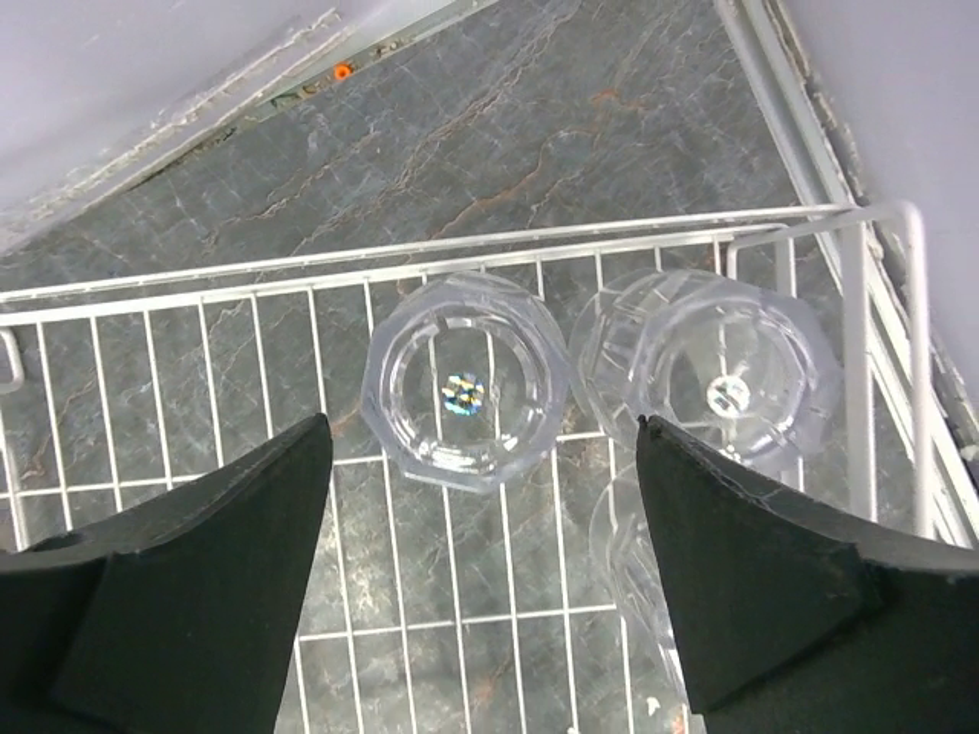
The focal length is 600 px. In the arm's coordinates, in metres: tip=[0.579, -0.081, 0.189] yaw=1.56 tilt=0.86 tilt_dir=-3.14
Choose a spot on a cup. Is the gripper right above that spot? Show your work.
Cup: at (461, 396)
Where the gripper would land: (484, 418)
Gap right in the image: about -0.008 m
Gap up in the image: about 0.007 m
Image right, in the arm's axes = (cos(yaw), sin(yaw)) = (cos(1.56), sin(1.56)) = (0.011, 1.000)
Image up, in the arm's axes = (-sin(yaw), cos(yaw)) = (-1.000, 0.011)
Move = gap right * image right + gap up * image up = -0.008 * (0.011, 1.000) + 0.007 * (-1.000, 0.011) = (-0.007, -0.008) m
Target = tip + move = (0.579, -0.081) + (-0.007, -0.008) = (0.572, -0.089) m
Distance to move = sqrt((-0.007)^2 + (-0.008)^2) = 0.011 m
Lined up (within 0.02 m)? 0.011 < 0.02, so yes
